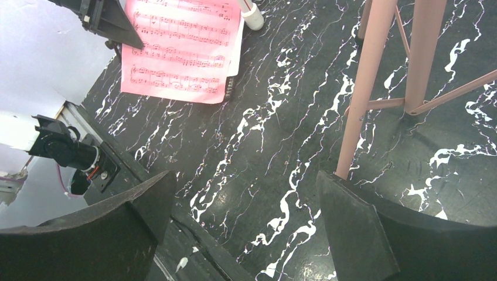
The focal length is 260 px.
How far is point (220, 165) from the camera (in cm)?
44.7
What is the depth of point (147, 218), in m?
0.108
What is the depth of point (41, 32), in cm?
69.0
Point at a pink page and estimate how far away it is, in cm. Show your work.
Pixel: (187, 28)
Edge pixels: (122, 45), (232, 52)
Apparent span = sqrt((232 - 122)^2 + (52 - 45)^2) = 110 px
Real span ≈ 20.4 cm
Distance from the camera = focal length * real span / apparent span = 260 * 20.4 / 110 = 48.2 cm
